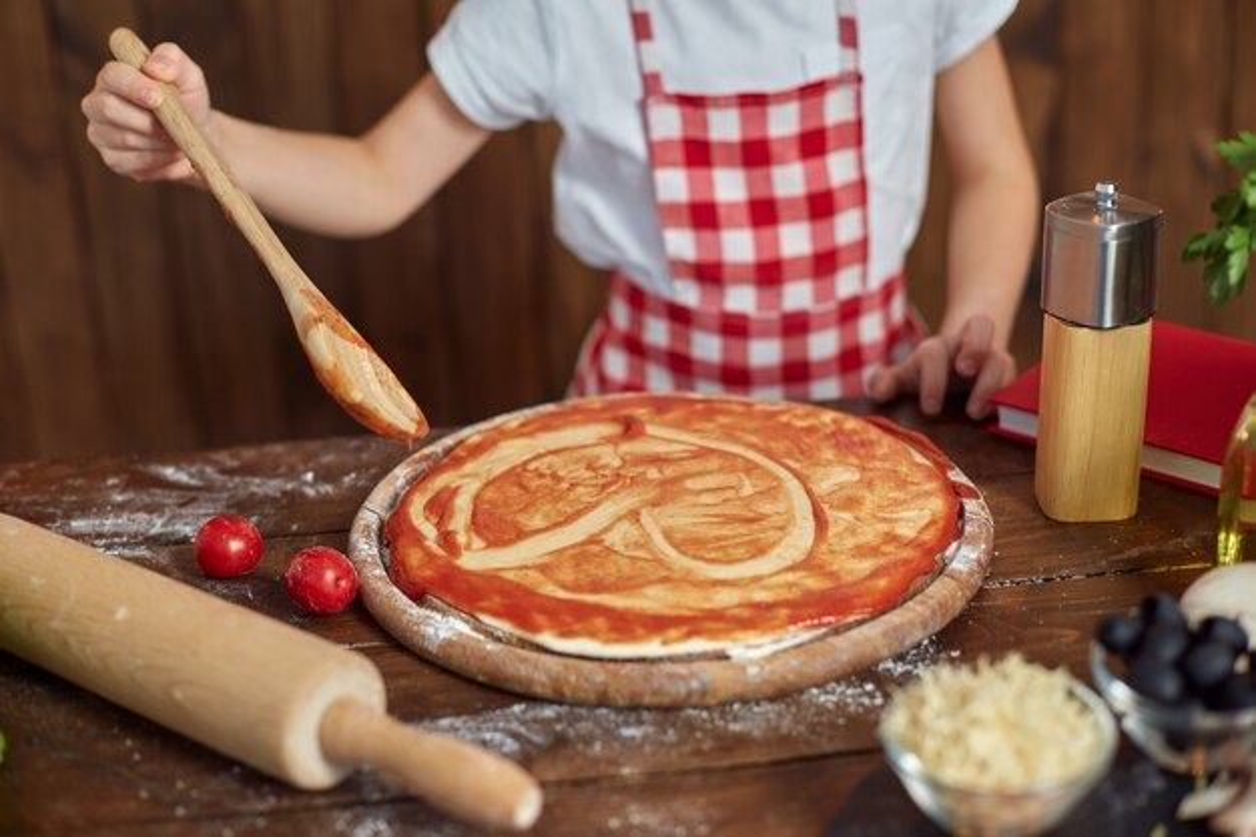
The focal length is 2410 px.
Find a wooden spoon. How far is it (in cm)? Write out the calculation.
Position in the image: (297, 290)
Opposite edges: (113, 33), (406, 442)
Span in pixels = √((406 − 113)² + (442 − 33)²) = 503 px
True span ≈ 26.0 cm
Depth = focal length × true span ÷ span in pixels = 2410 × 26.0 ÷ 503 = 124.6 cm
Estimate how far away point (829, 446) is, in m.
1.32
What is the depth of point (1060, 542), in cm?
125.5
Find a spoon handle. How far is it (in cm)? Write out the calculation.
Position in the image: (215, 173)
Opposite edges: (115, 31), (320, 296)
Span in pixels = √((320 − 115)² + (296 − 31)²) = 335 px
True span ≈ 17.9 cm
Depth = focal length × true span ÷ span in pixels = 2410 × 17.9 ÷ 335 = 128.8 cm
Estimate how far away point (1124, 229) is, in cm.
118.0
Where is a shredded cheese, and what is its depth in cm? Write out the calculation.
Position in the image: (996, 725)
Opposite edges: (885, 715), (1100, 735)
Span in pixels = √((1100 − 885)² + (735 − 715)²) = 216 px
True span ≈ 8.8 cm
Depth = focal length × true span ÷ span in pixels = 2410 × 8.8 ÷ 216 = 98.2 cm
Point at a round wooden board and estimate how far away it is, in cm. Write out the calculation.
Position in the image: (657, 673)
Opposite edges: (368, 607), (958, 613)
Span in pixels = √((958 − 368)² + (613 − 607)²) = 590 px
True span ≈ 27.7 cm
Depth = focal length × true span ÷ span in pixels = 2410 × 27.7 ÷ 590 = 113.1 cm
